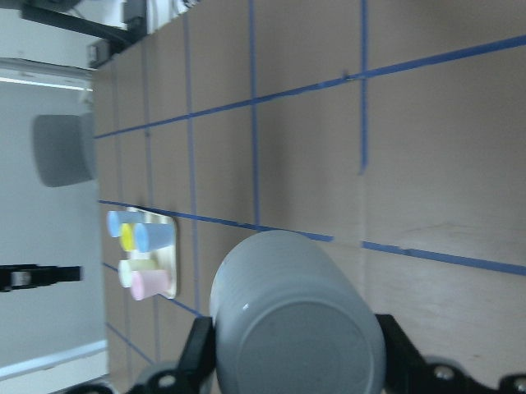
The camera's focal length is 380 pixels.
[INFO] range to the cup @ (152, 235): 95.9 centimetres
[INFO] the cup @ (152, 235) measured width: 6.4 centimetres
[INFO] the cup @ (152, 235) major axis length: 9.8 centimetres
